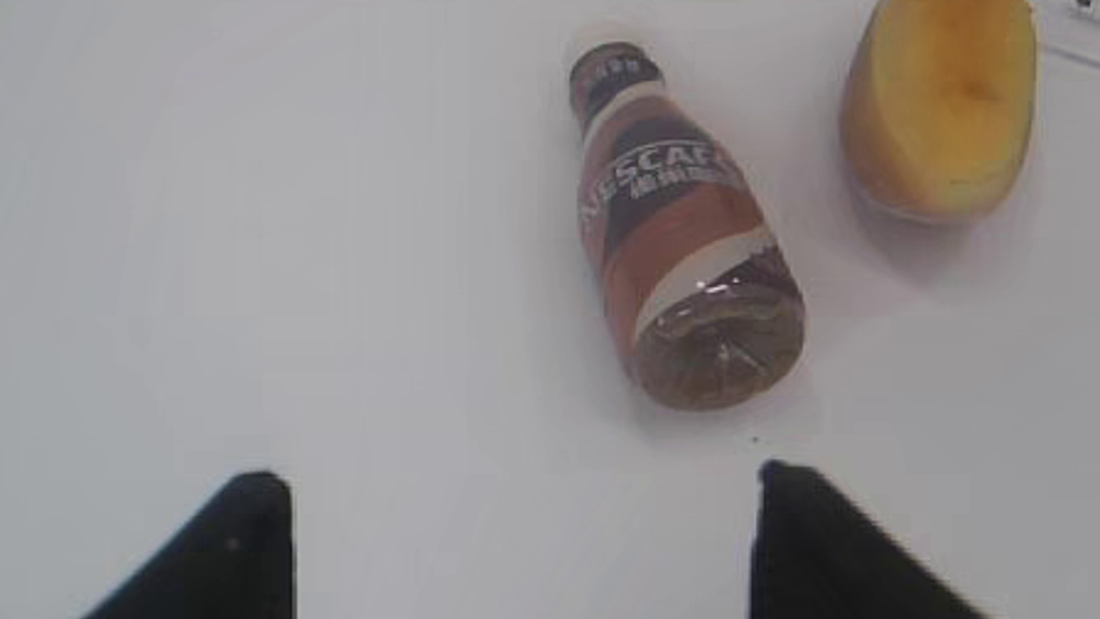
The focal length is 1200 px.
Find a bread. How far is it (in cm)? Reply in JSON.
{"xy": [939, 84], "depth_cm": 39.5}
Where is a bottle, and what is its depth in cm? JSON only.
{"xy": [676, 227], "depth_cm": 36.7}
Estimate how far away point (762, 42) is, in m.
0.501
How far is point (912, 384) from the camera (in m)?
0.398
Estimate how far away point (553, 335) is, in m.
0.418
